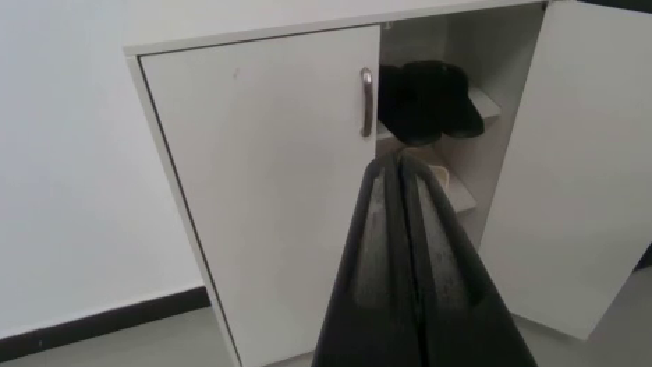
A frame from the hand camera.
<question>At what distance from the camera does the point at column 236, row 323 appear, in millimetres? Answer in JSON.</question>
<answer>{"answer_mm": 731}</answer>
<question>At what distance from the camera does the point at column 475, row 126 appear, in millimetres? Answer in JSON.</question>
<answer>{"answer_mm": 670}</answer>
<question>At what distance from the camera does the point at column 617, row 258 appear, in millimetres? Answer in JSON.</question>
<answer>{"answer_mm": 729}</answer>
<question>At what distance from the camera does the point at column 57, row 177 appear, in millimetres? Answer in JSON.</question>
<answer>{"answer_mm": 805}</answer>
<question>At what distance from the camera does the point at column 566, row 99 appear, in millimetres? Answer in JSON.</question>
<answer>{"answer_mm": 603}</answer>
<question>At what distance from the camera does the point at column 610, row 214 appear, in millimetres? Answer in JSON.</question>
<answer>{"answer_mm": 682}</answer>
